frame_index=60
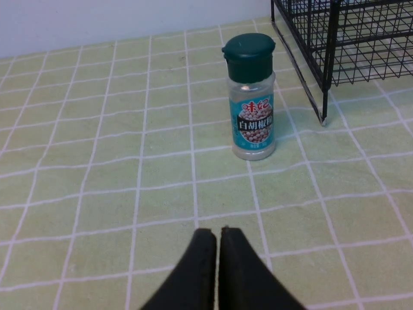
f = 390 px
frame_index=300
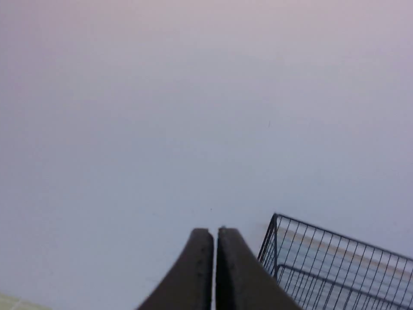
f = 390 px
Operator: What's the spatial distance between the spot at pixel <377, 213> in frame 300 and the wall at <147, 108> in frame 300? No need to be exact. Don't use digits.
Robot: fourteen inches
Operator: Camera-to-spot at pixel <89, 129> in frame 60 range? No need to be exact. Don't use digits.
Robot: sixteen inches
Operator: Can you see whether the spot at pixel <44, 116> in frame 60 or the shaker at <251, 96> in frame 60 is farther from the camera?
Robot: the spot at pixel <44, 116> in frame 60
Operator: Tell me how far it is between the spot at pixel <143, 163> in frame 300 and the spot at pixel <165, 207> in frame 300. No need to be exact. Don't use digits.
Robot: three inches
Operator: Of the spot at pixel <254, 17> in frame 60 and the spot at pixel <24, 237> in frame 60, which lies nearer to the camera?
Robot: the spot at pixel <24, 237> in frame 60
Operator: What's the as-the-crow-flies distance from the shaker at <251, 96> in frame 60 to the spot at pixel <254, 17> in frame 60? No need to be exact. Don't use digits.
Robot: eleven inches
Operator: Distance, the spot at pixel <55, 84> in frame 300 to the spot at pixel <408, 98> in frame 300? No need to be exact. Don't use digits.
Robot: nineteen inches
